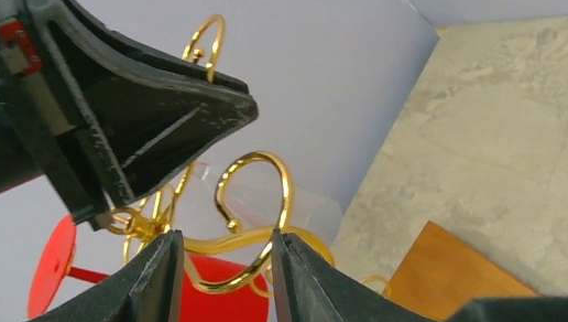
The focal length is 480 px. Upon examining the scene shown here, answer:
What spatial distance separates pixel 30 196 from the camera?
1.568ft

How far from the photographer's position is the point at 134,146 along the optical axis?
20.7 cm

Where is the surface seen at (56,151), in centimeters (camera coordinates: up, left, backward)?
(0.3, 8.7, -17.4)

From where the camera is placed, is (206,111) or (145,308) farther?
(206,111)

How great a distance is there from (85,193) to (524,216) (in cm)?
39.5

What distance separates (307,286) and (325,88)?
53.9 cm

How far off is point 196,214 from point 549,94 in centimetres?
38.5

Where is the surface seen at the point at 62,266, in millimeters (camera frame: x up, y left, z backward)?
(-66, 138, -286)

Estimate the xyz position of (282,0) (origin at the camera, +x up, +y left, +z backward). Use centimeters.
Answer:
(19.3, 0.3, -57.3)

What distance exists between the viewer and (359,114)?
649mm

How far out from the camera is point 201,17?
1.748 ft

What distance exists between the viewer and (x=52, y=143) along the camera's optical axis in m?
0.171

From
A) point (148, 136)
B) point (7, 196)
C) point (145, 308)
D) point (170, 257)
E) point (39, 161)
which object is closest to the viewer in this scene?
point (145, 308)

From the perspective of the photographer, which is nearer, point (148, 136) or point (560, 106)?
point (148, 136)

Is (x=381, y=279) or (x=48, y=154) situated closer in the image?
(x=48, y=154)

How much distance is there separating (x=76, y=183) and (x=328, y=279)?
12.6 cm

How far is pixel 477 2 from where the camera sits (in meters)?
0.578

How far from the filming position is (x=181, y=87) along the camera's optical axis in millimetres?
205

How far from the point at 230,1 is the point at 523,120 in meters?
0.334

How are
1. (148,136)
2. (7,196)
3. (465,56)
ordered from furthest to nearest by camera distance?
(465,56)
(7,196)
(148,136)

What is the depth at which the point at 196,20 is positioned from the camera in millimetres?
530

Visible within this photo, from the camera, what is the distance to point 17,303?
1.611 ft

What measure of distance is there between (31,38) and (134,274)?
9.9cm
